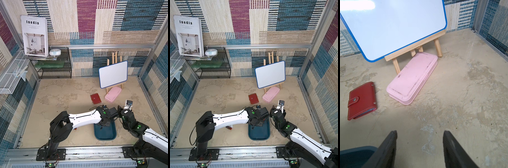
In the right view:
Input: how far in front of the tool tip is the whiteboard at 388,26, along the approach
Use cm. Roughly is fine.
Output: 25 cm.
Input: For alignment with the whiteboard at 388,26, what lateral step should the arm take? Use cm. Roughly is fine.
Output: Left 9 cm.
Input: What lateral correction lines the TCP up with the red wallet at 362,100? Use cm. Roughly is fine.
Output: Left 18 cm.
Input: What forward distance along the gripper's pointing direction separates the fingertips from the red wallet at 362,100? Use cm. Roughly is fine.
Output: 17 cm.
